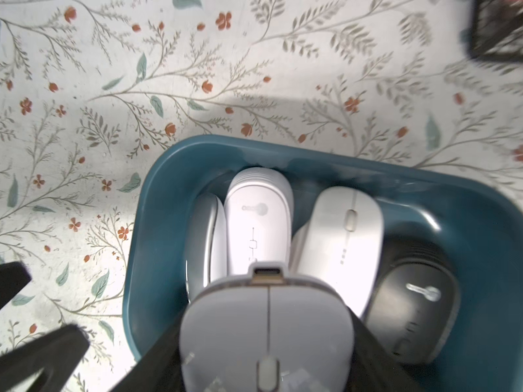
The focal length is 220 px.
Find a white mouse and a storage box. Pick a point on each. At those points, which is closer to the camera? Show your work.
White mouse: pixel (338, 237), depth ≈ 16.4 cm
Storage box: pixel (474, 210), depth ≈ 13.8 cm
Compare the depths: 13.8 < 16.4
Closer to the camera: storage box
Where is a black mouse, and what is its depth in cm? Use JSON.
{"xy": [413, 299], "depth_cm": 15.5}
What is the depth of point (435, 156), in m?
0.18
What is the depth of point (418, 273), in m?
0.15
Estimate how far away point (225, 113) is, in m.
0.21
